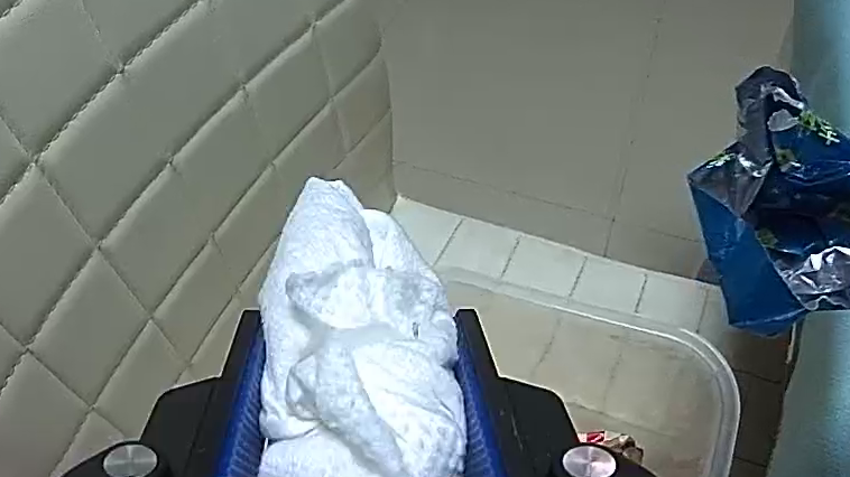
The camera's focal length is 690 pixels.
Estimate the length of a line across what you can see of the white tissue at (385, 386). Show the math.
Actual size ≈ 2.9 cm
Edges: (263, 375), (460, 394)
Apparent size = √((460 − 263)² + (394 − 375)²) = 198 px
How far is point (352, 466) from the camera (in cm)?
8.9
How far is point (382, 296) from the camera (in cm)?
11.0
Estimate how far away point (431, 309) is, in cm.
11.3
